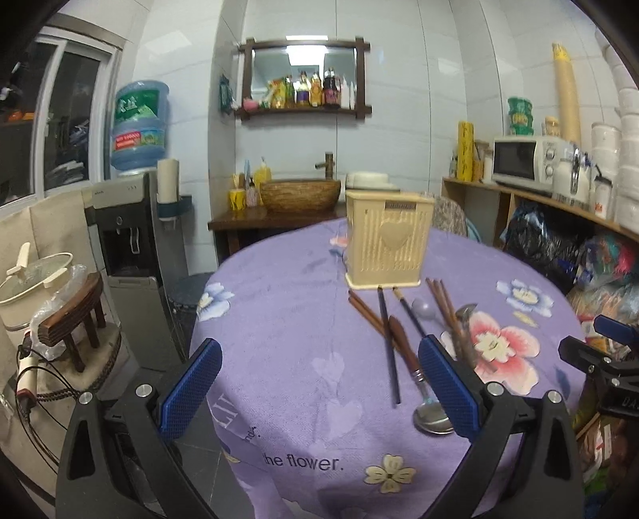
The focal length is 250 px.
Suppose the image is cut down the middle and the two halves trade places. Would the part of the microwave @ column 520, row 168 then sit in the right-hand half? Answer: no
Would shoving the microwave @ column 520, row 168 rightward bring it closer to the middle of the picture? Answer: no
